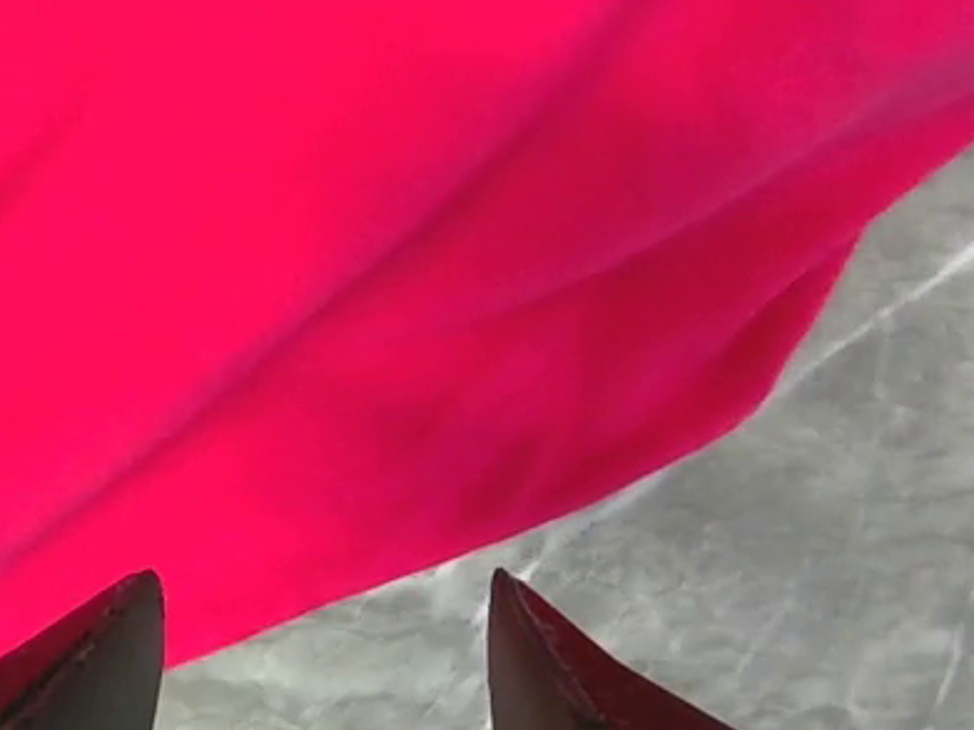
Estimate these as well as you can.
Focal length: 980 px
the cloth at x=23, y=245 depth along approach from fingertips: 7 centimeters
